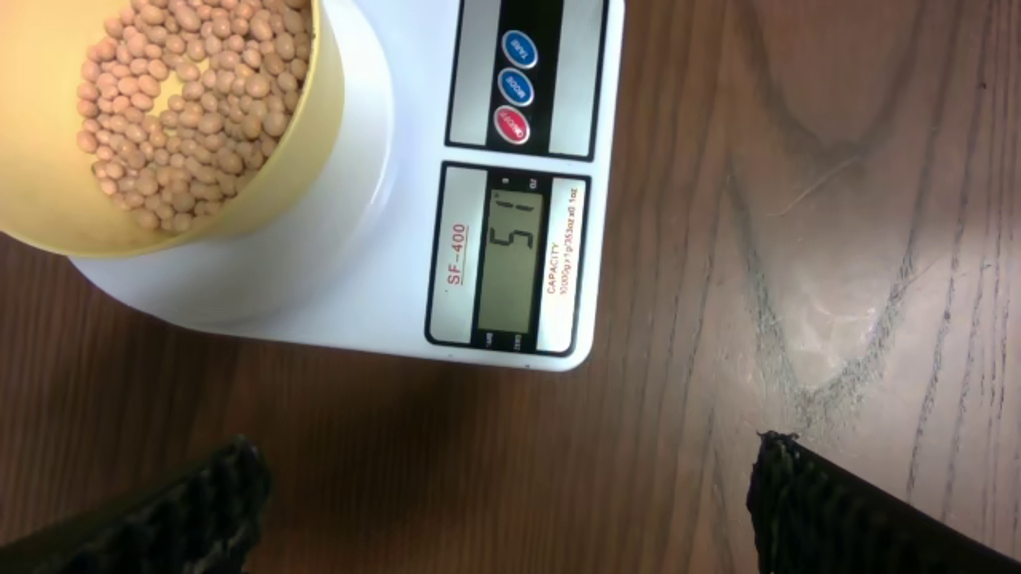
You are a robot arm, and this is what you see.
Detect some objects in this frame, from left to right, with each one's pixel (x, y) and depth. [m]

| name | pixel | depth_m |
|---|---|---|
| yellow plastic bowl | [50, 196] | 0.163 |
| white digital kitchen scale | [457, 211] | 0.196 |

